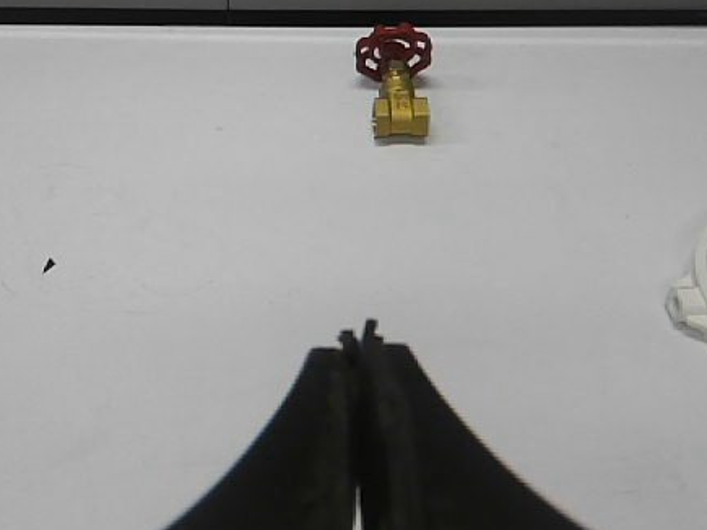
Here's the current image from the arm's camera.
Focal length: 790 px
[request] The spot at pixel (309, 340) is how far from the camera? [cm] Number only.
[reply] 40.0
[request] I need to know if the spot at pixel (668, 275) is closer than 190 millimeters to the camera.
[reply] no
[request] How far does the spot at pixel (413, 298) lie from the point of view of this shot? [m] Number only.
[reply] 0.420
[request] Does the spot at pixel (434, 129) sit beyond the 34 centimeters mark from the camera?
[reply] yes
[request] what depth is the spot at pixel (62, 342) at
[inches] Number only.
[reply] 15.5
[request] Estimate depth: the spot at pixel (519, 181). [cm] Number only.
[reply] 47.9
